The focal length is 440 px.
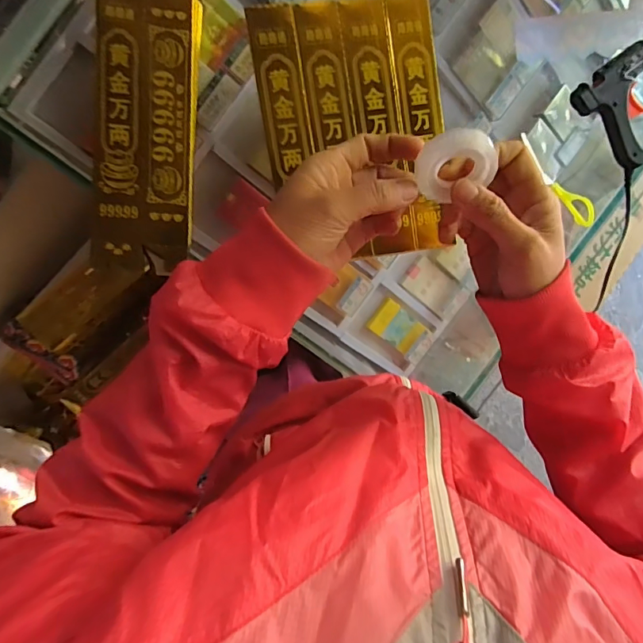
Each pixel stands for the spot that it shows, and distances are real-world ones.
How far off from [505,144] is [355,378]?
0.25m

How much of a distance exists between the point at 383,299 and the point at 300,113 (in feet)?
1.01

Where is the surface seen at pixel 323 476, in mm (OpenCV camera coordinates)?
(3, 83, 242)

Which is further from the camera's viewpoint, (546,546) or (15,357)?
(15,357)

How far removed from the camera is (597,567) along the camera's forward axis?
0.667 feet

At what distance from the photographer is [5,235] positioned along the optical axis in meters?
0.77

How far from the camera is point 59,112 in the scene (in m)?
0.50

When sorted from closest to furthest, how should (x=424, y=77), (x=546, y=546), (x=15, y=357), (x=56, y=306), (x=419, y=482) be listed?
(x=546, y=546) → (x=419, y=482) → (x=424, y=77) → (x=56, y=306) → (x=15, y=357)

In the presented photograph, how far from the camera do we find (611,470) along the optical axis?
11.86 inches

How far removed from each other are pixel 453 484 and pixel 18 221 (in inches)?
31.71

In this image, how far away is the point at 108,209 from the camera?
0.44 meters

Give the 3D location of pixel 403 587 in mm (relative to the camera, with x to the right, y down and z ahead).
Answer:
(38, 119, 197)

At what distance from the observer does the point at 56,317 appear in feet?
2.85

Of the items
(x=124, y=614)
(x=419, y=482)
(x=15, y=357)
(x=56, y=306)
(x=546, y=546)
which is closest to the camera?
(x=124, y=614)

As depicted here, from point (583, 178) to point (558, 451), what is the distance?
511 mm

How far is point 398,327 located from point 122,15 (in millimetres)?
484

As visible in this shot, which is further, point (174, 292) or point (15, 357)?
point (15, 357)

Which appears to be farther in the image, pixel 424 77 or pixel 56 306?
pixel 56 306

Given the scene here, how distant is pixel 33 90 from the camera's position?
484mm

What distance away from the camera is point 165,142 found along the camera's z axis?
0.44 meters

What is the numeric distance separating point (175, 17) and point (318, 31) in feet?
0.43

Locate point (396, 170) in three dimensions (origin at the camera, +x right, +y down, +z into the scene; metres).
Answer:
(0.055, -0.107, 0.308)

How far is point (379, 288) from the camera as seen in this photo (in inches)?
25.59
